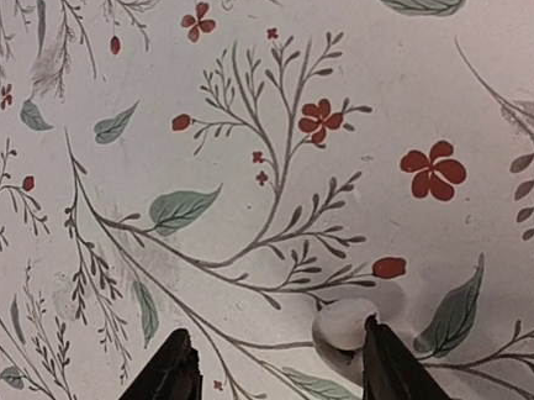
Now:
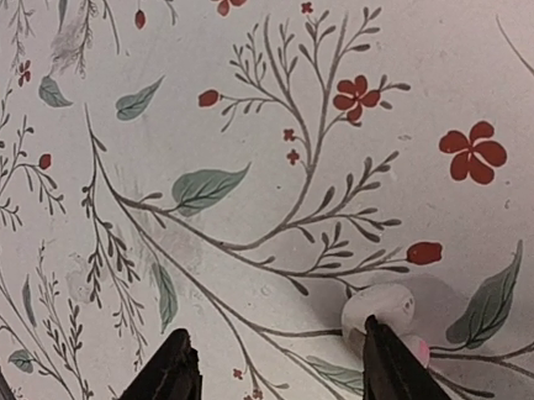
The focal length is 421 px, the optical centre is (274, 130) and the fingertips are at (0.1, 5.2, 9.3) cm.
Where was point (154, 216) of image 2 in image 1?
[134, 236]
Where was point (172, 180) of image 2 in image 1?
[149, 202]
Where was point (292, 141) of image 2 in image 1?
[261, 163]
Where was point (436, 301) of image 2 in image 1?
[402, 313]
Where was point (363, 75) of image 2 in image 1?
[326, 99]
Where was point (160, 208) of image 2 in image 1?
[139, 228]
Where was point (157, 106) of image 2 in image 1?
[133, 130]
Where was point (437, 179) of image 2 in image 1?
[399, 197]
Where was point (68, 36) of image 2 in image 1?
[47, 61]
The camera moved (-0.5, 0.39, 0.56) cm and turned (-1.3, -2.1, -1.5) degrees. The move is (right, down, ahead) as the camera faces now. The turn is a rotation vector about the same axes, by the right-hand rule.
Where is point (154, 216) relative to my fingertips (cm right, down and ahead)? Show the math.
Same point in image 1: (134, 236)
Lens distortion: too large to triangulate
Depth ~ 14.5 cm
Right of the camera ~ -4.3 cm
Down from the camera ~ 3.1 cm
Offset = (right, down, depth) - fingertips = (-4.3, 3.1, 14.5) - (0.1, 5.2, 9.3) = (-4.4, -2.1, 5.2) cm
Between the fingers? no
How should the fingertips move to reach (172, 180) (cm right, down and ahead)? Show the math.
Same point in image 1: (149, 202)
Lens distortion: small
Corrected for the turn = (149, 202) rotated by (1.3, 2.1, 1.5) degrees = (164, 188)
Shift in x = 164 - 172 = -8 px, too small to triangulate
Depth ~ 14.3 cm
Right of the camera = (x - centre x) * depth / focal length = (172 - 274) * 14.3 / 421 = -3.5 cm
Down from the camera = (y - centre y) * depth / focal length = (180 - 130) * 14.3 / 421 = 1.7 cm
Offset = (right, down, depth) - fingertips = (-3.5, 1.7, 14.3) - (0.1, 5.2, 9.3) = (-3.6, -3.5, 5.0) cm
Between the fingers? no
